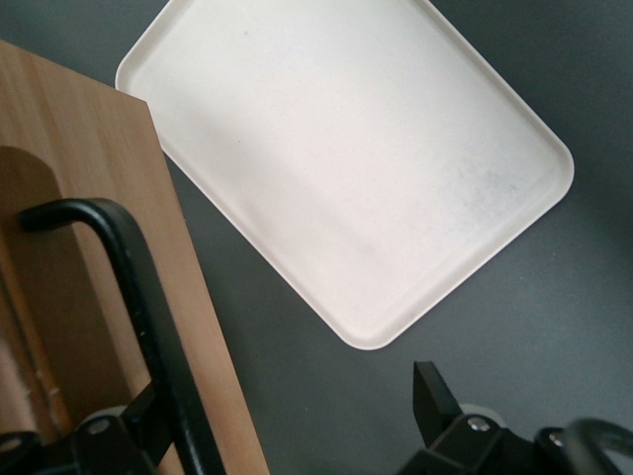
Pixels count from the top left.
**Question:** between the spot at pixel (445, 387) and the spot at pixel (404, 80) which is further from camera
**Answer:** the spot at pixel (404, 80)

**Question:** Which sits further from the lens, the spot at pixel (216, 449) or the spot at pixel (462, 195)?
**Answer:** the spot at pixel (462, 195)

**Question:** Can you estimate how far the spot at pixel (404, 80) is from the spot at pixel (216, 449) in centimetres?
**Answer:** 33.2 centimetres

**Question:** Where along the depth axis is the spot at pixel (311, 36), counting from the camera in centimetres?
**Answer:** 35.5 centimetres

